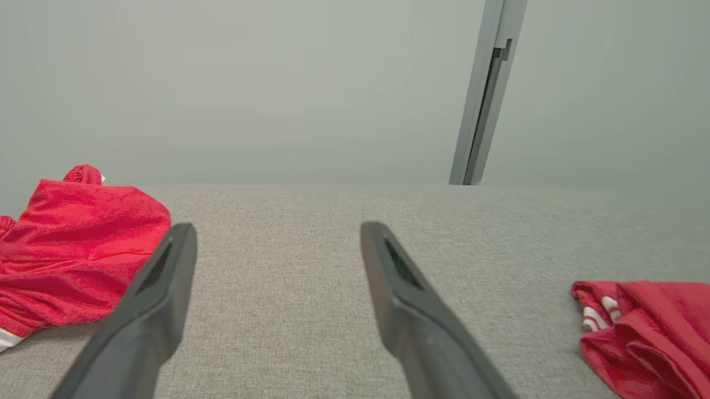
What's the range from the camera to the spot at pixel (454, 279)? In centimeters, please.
32.2

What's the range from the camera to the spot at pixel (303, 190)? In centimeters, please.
46.1

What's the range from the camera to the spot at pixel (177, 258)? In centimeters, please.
8.4

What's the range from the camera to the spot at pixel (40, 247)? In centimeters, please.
23.5

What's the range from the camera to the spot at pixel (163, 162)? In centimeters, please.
71.5

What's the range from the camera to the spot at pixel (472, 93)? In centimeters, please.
75.5

